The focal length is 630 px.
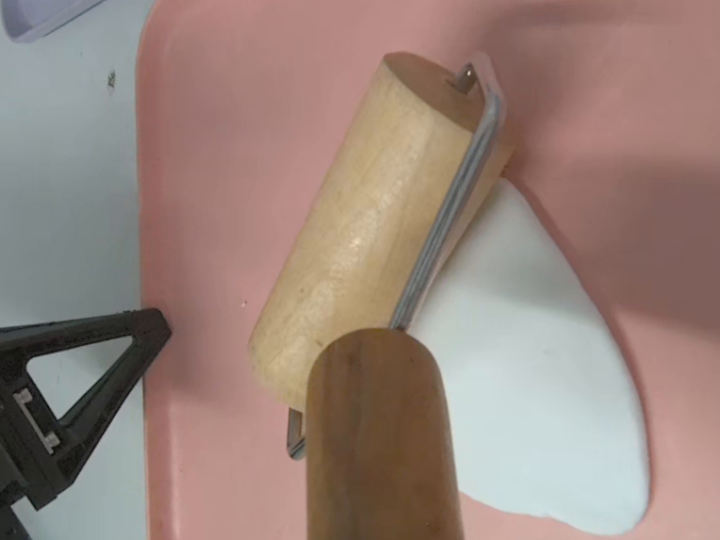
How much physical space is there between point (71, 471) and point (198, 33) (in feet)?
0.614

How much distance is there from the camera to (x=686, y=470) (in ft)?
0.498

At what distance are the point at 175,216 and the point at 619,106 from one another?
0.688 ft

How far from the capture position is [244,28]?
26.2 cm

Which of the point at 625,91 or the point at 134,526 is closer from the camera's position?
the point at 625,91

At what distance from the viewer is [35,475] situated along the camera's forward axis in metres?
0.249

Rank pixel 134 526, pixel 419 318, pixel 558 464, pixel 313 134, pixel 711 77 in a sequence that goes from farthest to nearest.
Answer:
pixel 134 526 > pixel 313 134 > pixel 419 318 > pixel 558 464 > pixel 711 77

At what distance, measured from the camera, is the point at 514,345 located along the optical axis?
0.579 ft

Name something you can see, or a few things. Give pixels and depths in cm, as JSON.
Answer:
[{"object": "roller", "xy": [366, 225], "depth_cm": 16.6}]

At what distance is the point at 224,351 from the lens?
0.279 meters

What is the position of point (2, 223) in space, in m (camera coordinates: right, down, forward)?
(-0.272, -0.032, 0.476)

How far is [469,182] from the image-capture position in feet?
0.488

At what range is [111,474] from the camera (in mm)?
362

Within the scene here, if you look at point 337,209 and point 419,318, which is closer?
point 337,209

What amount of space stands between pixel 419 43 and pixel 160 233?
0.168 metres

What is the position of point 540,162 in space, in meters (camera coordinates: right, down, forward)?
(0.049, -0.027, 0.173)

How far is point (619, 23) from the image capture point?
160mm

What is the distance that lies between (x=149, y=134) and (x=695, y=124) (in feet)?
0.794
